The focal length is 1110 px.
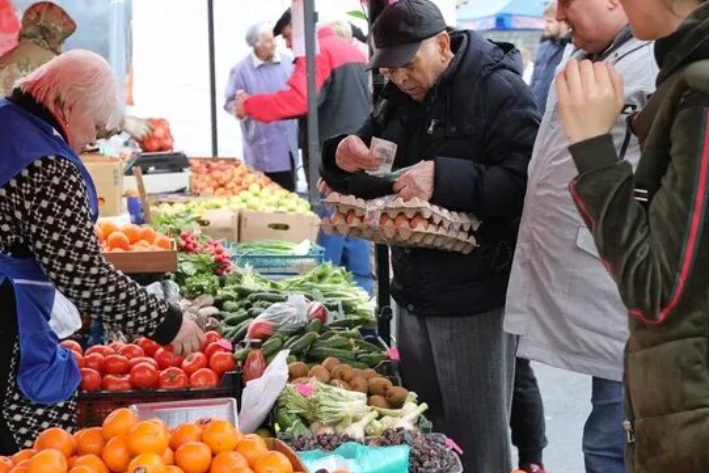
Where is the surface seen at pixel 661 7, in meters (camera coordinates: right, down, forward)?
(0.50, -0.37, 1.80)

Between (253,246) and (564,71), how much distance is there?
14.0 ft

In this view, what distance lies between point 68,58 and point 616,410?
5.98 feet

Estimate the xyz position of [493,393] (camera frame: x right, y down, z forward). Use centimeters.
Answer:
(45, 51, 361)

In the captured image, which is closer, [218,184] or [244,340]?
[244,340]

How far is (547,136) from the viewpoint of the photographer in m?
3.20

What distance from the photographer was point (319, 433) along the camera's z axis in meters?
3.18

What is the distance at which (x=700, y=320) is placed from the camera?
1713 mm

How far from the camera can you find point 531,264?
3189 millimetres

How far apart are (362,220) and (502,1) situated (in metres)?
11.9

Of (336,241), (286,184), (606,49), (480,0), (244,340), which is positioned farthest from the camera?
(480,0)

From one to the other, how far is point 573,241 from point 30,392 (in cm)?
156

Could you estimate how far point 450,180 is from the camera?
331 cm

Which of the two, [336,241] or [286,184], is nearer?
[336,241]

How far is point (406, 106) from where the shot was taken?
12.2 feet

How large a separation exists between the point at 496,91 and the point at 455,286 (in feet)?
2.06

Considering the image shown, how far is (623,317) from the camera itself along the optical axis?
3.07 meters

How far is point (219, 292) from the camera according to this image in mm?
5015

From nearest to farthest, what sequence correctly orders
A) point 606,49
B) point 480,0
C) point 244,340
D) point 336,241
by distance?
point 606,49 → point 244,340 → point 336,241 → point 480,0

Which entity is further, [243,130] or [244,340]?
[243,130]

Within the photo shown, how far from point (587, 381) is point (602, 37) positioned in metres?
3.66

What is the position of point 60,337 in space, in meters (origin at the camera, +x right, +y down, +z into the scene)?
(-0.95, 0.33, 3.61)

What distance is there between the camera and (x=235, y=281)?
17.2ft
